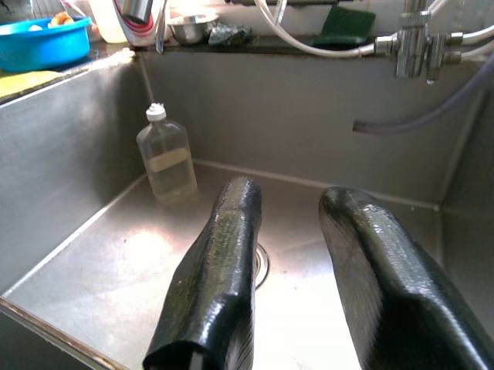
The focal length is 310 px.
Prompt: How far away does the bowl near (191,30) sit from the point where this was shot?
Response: Maybe 19.4 in.

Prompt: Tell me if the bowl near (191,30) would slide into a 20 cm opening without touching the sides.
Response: Yes

